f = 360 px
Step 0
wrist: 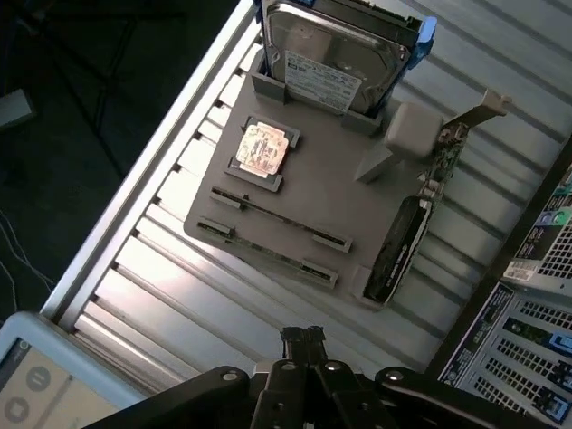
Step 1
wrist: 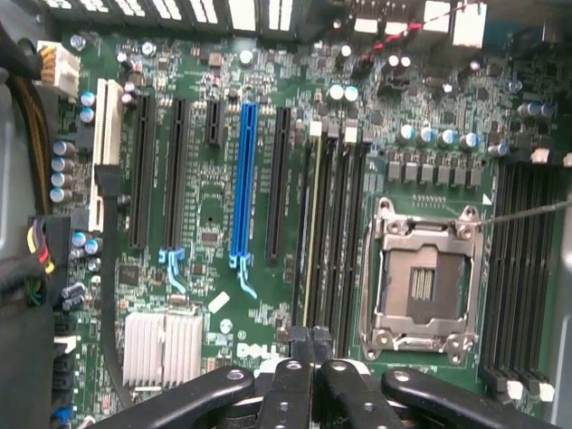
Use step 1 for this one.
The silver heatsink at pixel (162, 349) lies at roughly 21.4 centimetres from the camera.
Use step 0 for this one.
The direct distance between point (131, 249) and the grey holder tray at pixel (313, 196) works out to 19.6 centimetres.
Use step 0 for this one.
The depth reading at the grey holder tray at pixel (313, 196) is 35.9 centimetres.
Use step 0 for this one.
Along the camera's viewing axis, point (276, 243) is 35.7 centimetres out.
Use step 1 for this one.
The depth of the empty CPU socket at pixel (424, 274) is 22.6 centimetres.
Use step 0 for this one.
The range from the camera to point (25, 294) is 122.7 centimetres.
